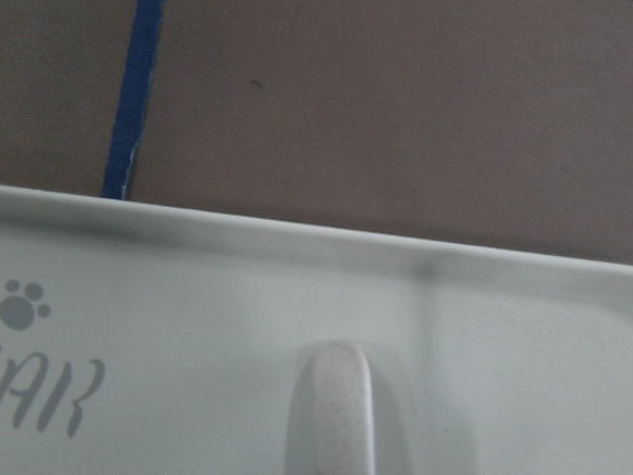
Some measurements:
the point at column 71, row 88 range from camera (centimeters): 17.5
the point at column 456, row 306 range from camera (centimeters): 15.7
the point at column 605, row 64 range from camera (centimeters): 17.2
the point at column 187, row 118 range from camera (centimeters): 17.2
